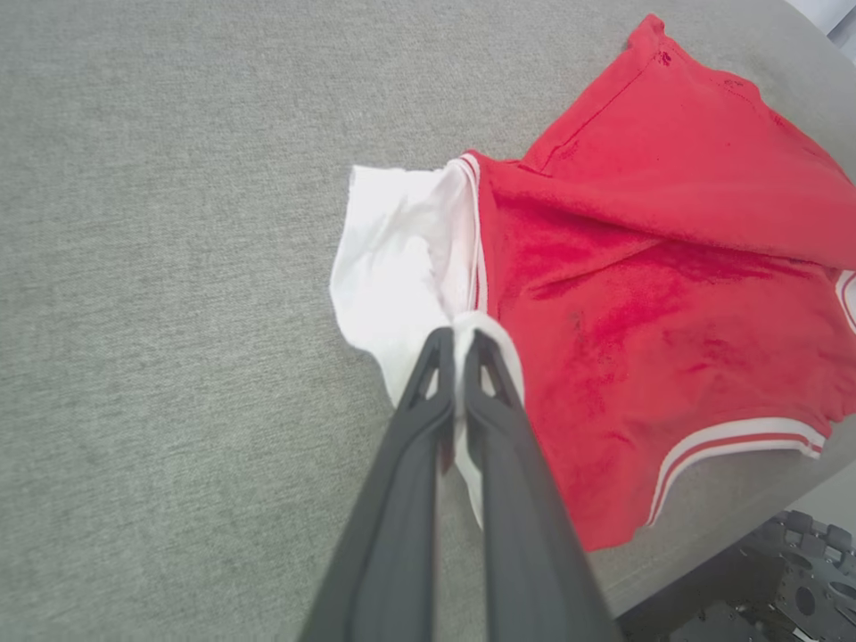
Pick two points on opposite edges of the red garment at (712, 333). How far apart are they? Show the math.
Actual span ~ 23.4 cm
Endpoints: (551, 126), (803, 451)
Span in pixels = sqrt((803 - 551)**2 + (451 - 126)**2) = 411 px
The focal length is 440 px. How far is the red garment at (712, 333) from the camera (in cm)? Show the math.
Distance from the camera = focal length * actual span / span in pixels = 440 * 23.4 / 411 = 25.1 cm
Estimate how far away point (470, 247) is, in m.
0.181
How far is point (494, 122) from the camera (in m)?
0.254
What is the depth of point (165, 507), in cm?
14.6
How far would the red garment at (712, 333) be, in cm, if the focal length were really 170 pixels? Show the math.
Distance from the camera = focal length * actual span / span in pixels = 170 * 23.4 / 411 = 9.7 cm
